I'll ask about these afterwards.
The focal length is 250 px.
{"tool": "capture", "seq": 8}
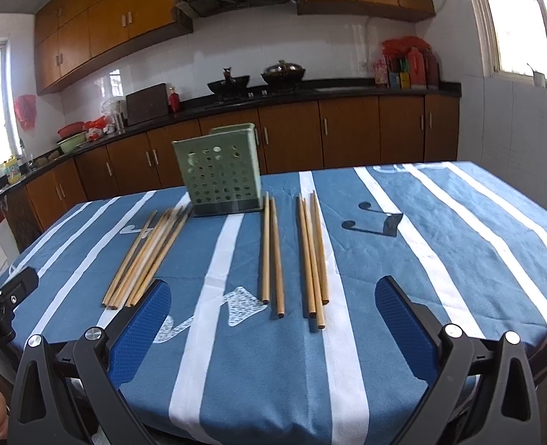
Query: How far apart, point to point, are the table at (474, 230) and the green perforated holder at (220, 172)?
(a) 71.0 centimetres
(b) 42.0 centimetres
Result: b
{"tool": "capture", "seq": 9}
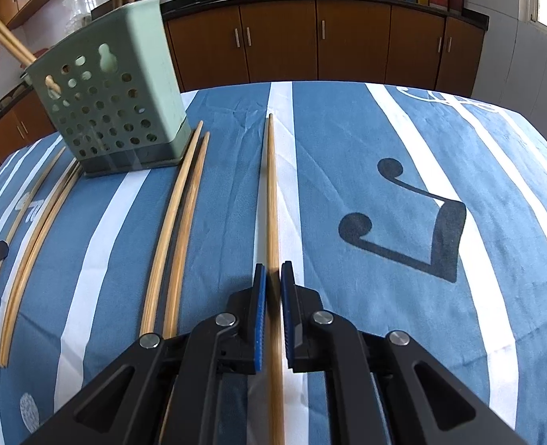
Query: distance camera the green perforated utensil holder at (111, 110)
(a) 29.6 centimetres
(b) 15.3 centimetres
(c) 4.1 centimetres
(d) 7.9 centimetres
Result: b
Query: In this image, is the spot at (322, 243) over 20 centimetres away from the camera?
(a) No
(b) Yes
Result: a
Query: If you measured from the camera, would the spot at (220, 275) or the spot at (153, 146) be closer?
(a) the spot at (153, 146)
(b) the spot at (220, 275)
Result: b
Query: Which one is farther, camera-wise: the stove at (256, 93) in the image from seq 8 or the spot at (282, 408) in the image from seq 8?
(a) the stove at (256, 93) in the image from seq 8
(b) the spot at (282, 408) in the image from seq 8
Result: a
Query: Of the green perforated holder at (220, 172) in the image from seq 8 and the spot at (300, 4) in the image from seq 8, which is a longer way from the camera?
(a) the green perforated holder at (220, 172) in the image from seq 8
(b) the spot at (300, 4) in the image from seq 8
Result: b
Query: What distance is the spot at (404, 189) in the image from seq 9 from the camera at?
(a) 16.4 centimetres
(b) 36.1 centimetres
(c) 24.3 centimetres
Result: a
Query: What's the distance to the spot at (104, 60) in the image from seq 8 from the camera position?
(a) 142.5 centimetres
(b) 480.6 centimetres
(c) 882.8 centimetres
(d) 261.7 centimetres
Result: a
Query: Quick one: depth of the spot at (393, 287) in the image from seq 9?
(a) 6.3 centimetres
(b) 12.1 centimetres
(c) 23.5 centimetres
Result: b
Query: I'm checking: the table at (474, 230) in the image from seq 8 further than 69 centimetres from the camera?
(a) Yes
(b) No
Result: b
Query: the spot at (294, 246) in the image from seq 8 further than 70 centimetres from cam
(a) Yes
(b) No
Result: b
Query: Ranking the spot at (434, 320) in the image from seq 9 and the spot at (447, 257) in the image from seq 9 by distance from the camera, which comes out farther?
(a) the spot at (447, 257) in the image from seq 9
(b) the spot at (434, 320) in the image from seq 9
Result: a
